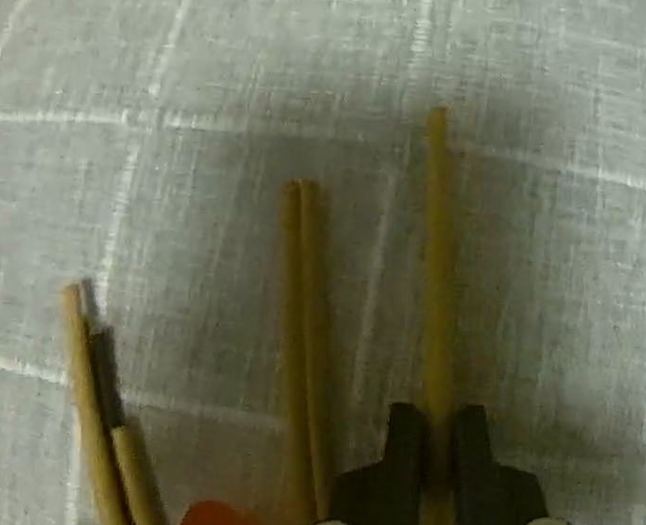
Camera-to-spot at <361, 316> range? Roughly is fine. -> 13 cm.
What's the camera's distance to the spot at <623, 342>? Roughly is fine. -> 12 cm.
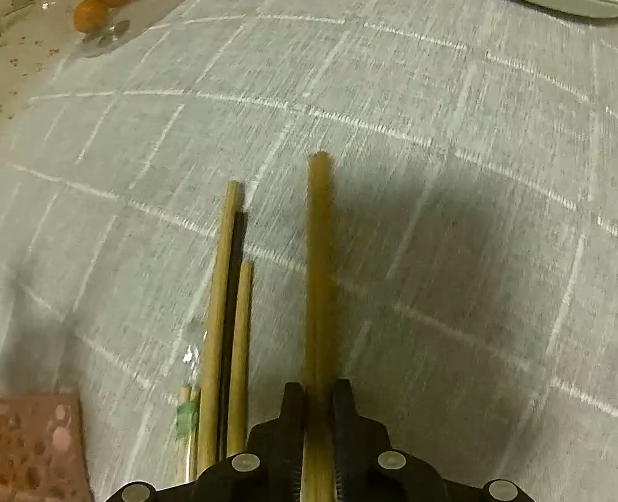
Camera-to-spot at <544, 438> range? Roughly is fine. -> 10 cm.
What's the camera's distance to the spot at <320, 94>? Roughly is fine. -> 16 cm.
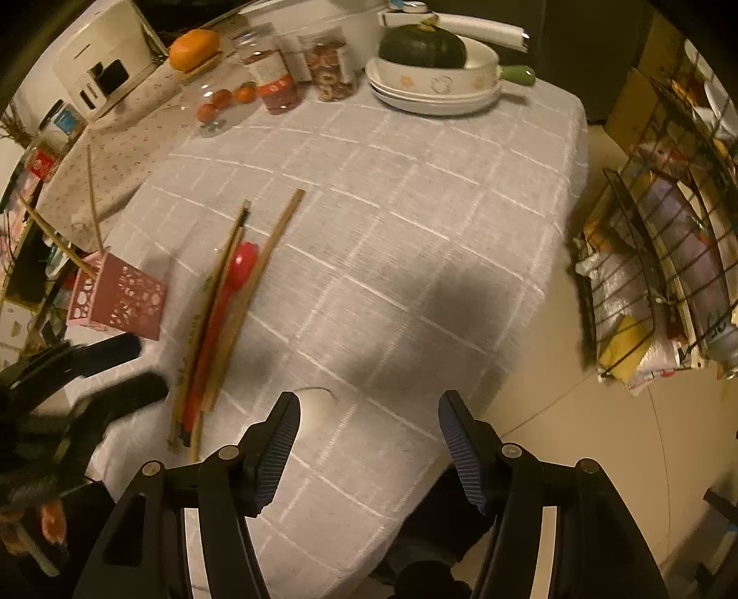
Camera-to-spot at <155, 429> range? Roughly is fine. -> 23 cm.
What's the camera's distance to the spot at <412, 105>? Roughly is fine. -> 25 cm.
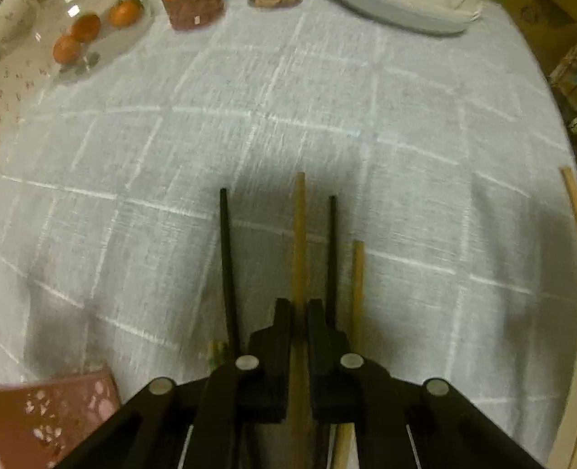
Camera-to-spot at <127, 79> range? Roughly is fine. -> 19 cm.
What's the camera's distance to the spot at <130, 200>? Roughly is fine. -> 15 cm.
